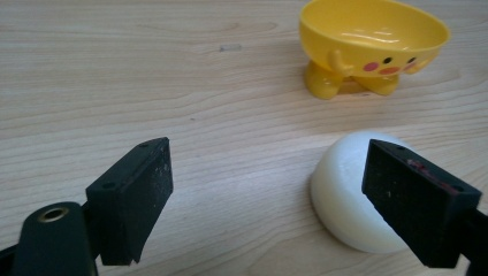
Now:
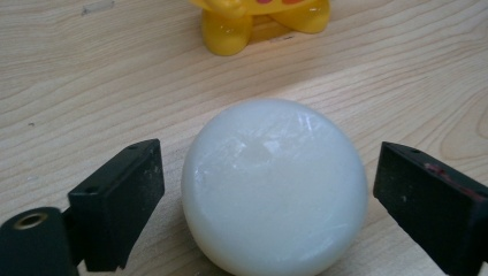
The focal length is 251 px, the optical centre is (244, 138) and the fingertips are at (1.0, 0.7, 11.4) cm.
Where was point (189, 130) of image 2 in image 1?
[300, 145]
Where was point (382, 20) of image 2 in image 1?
[433, 95]
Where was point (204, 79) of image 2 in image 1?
[308, 112]
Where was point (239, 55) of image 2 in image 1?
[331, 101]
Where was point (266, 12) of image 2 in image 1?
[363, 76]
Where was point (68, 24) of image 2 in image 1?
[211, 56]
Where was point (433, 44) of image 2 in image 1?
[472, 119]
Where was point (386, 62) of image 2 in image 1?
[437, 125]
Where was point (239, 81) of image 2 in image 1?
[333, 118]
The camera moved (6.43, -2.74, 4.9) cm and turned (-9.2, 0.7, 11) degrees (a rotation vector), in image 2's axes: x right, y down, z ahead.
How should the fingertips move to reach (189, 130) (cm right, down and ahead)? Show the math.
Same point in image 1: (300, 145)
Lens distortion: small
With the camera's turn undone = (300, 145) rotated by (9.2, -0.7, -11) degrees = (294, 94)
Shift in x = 294 - 189 = 105 px
Pixels from centre = 294 - 244 = 50 px
Depth = (focal length · move right - pixels from centre · move ahead) / shift = (251 · 6.43 - 50 · 4.9) / 105 = (1613.93 - 245) / 105 = 1368.93 / 105 = 13.0 cm
Right of the camera = (x - centre x) · depth / focal length = (189 - 244) · 13.0 / 251 = -2.8 cm
Down from the camera = (y - centre y) · depth / focal length = (130 - 138) · 13.0 / 251 = -0.4 cm
Offset = (right, down, depth) - fingertips = (-2.8, -0.4, 13.0) - (1.0, 0.7, 11.4) = (-3.8, -1.1, 1.6) cm
Between the fingers? no
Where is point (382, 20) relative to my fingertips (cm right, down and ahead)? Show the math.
Same point in image 1: (433, 95)
Lens distortion: small
With the camera's turn undone = (433, 95) rotated by (9.2, -0.7, -11) degrees = (422, 15)
Shift in x = 422 - 382 = 40 px
Pixels from centre = 422 - 244 = 178 px
Depth = (focal length · move right - pixels from centre · move ahead) / shift = (251 · 6.43 - 178 · 4.9) / 40 = (1613.93 - 872.2) / 40 = 741.73 / 40 = 18.5 cm
Right of the camera ≈ 10.4 cm
Down from the camera ≈ -8.8 cm
Offset = (right, down, depth) - fingertips = (10.4, -8.8, 18.5) - (1.0, 0.7, 11.4) = (9.4, -9.5, 7.1) cm
Between the fingers? no
